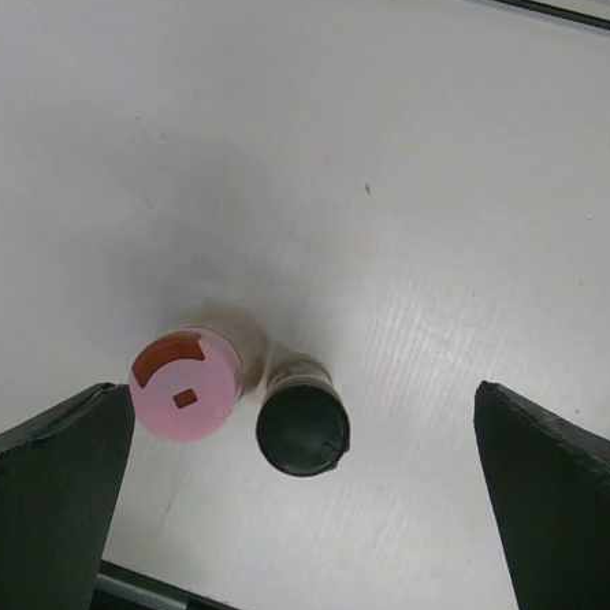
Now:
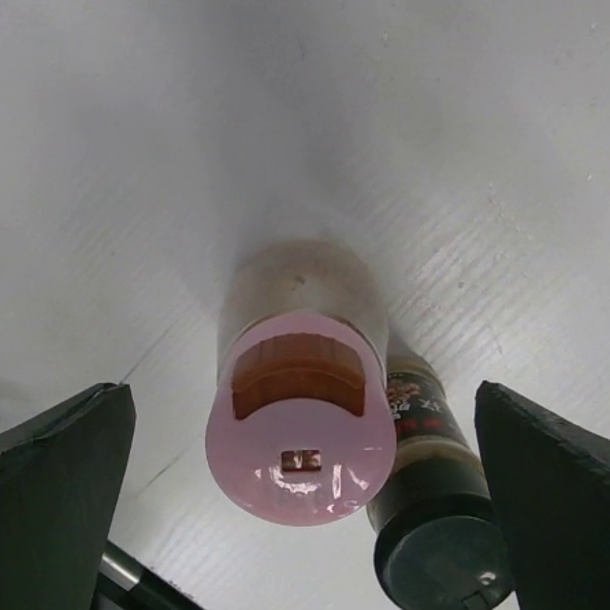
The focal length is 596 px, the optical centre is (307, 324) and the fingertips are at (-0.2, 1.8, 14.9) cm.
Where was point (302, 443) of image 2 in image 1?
[181, 388]
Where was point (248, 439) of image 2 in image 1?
[153, 397]
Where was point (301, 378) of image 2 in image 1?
[167, 351]
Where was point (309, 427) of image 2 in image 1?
[180, 376]
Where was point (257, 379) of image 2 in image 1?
[145, 362]
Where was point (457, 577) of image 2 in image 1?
[308, 437]
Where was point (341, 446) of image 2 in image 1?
[202, 382]
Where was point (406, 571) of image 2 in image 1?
[278, 444]
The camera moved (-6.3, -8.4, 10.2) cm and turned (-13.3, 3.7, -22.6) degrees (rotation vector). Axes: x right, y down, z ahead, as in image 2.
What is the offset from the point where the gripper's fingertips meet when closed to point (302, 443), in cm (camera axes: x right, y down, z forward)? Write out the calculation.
Same point in image 1: (181, 388)
Lens distortion: small
With the camera's turn undone = (181, 388) rotated by (13.3, -3.7, 22.6) degrees = (151, 190)
Disparity in y = 190 − 443 = -253 px
Pixels from centre = 190 − 324 = -134 px
Depth = (focal length × move down − pixels from centre × move ahead) ÷ disparity = (596 × (-8.4) − (-134) × 10.2) ÷ (-253) = (-5006.4 − (-1366.8)) ÷ (-253) = -3639.6 ÷ (-253) = 14.4 cm
Right of the camera = (x − centre x) × depth ÷ focal length = (302 − 307) × 14.4 ÷ 596 = -0.1 cm
Down from the camera = (y − centre y) × depth ÷ focal length = (443 − 324) × 14.4 ÷ 596 = 2.9 cm
From the fingertips = (right, down, depth) − fingertips = (-0.1, 2.9, 14.4) − (-0.2, 1.8, 14.9) = (0.1, 1.1, -0.5) cm
Between the fingers? yes
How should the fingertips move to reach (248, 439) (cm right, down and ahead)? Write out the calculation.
Same point in image 1: (153, 397)
Lens distortion: small
With the camera's turn undone = (153, 397) rotated by (13.3, -3.7, 22.6) degrees = (121, 187)
Disparity in y = 187 − 439 = -252 px
Pixels from centre = 187 − 324 = -137 px
Depth = (focal length × move down − pixels from centre × move ahead) ÷ disparity = (596 × (-8.4) − (-137) × 10.2) ÷ (-252) = (-5006.4 − (-1397.4)) ÷ (-252) = -3609 ÷ (-252) = 14.3 cm
Right of the camera = (x − centre x) × depth ÷ focal length = (248 − 307) × 14.3 ÷ 596 = -1.4 cm
Down from the camera = (y − centre y) × depth ÷ focal length = (439 − 324) × 14.3 ÷ 596 = 2.8 cm
From the fingertips = (right, down, depth) − fingertips = (-1.4, 2.8, 14.3) − (-0.2, 1.8, 14.9) = (-1.2, 1.0, -0.6) cm
Between the fingers? yes
